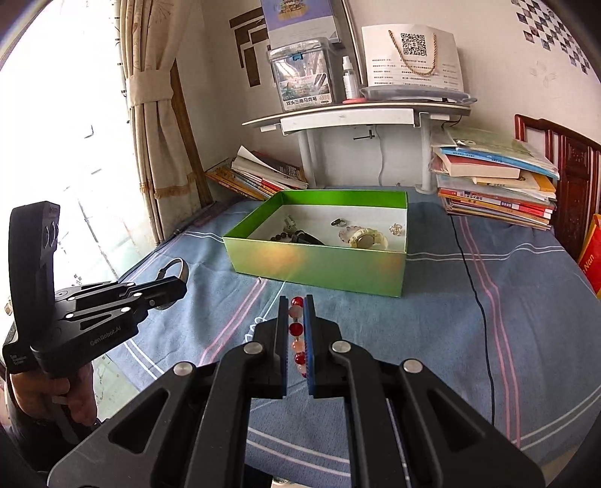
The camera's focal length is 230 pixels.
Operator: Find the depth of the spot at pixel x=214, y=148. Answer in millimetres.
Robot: 704 mm
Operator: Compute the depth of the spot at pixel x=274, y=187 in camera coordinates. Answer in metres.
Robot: 0.641 m
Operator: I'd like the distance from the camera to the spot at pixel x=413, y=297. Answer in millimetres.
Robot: 277 mm
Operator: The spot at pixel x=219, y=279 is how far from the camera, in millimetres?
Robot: 390 mm
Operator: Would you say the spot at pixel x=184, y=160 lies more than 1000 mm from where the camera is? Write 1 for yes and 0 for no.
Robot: 0
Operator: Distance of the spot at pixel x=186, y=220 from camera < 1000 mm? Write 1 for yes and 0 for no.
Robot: 1
